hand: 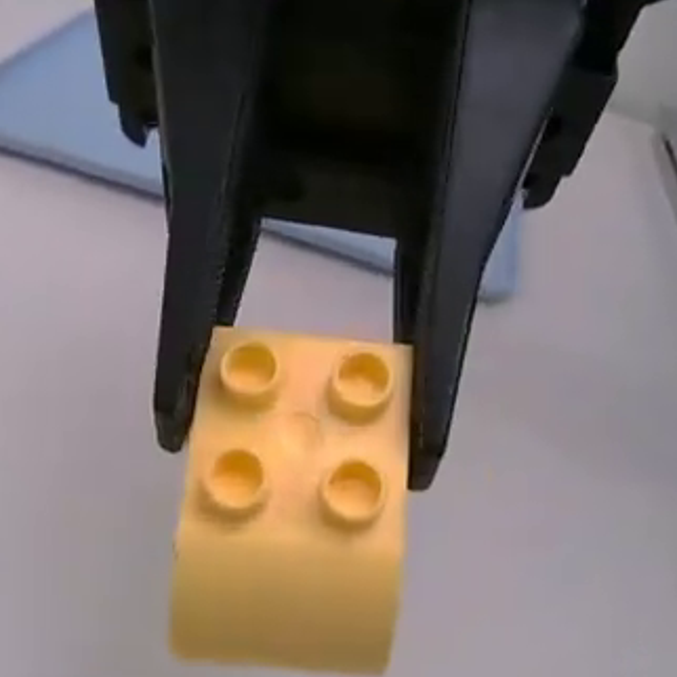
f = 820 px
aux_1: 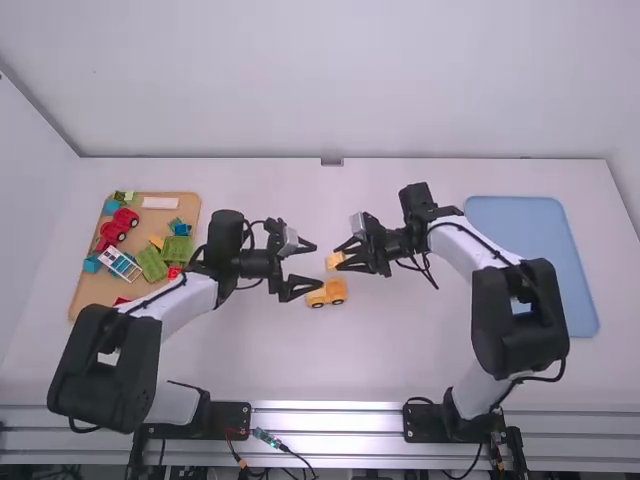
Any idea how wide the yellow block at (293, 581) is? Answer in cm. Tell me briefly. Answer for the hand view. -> roughly 3 cm
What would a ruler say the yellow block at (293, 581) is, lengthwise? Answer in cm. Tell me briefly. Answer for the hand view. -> Best guess, 5 cm.
